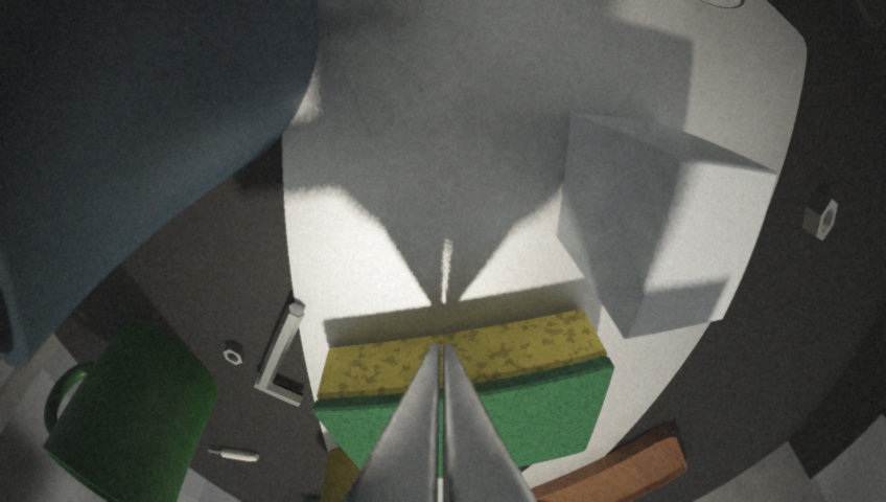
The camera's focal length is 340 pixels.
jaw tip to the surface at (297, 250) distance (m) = 0.063
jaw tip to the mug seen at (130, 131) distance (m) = 0.110
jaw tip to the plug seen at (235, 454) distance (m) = 0.215
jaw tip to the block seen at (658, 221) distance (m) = 0.085
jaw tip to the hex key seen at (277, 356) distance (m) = 0.074
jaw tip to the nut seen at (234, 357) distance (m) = 0.108
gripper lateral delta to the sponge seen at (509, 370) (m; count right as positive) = 0.024
